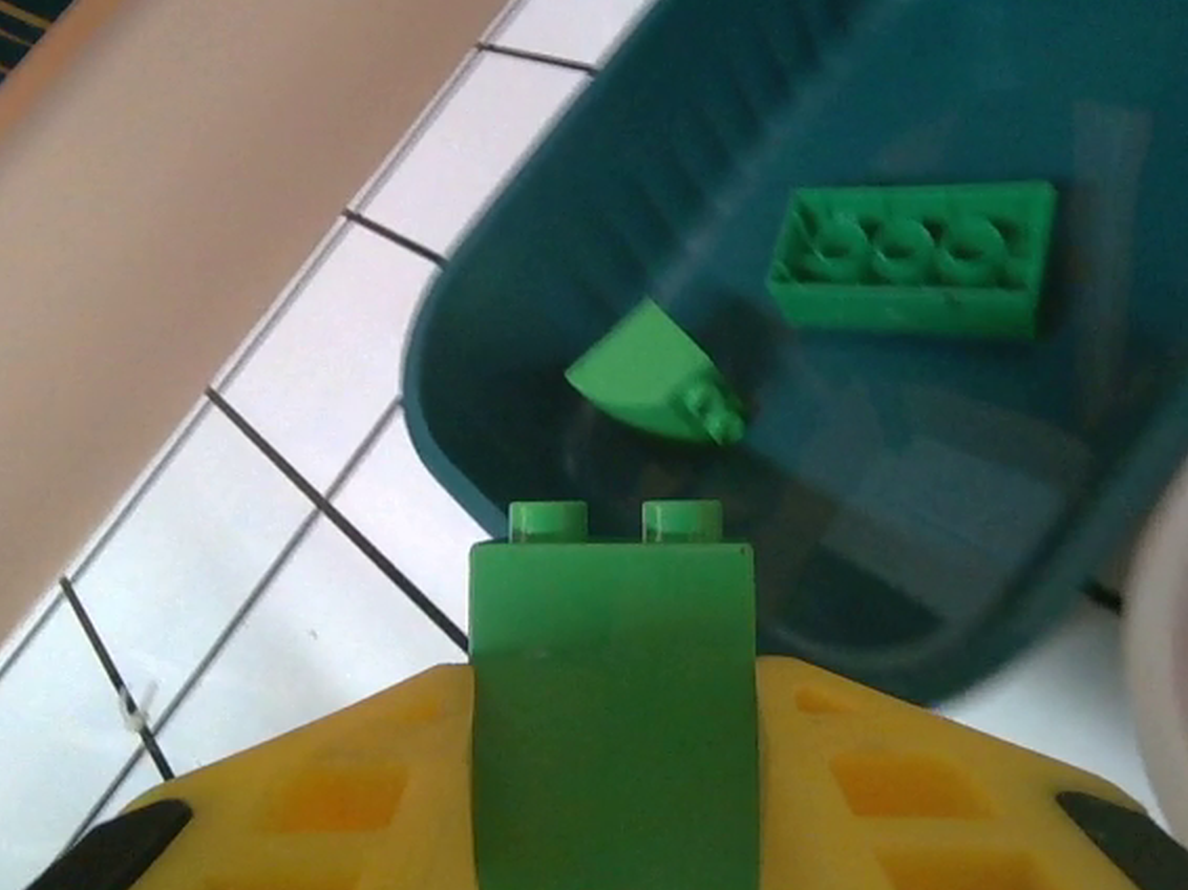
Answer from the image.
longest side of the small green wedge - 0.040 m
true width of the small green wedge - 0.028 m
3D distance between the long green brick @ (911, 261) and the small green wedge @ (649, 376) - 0.071 m
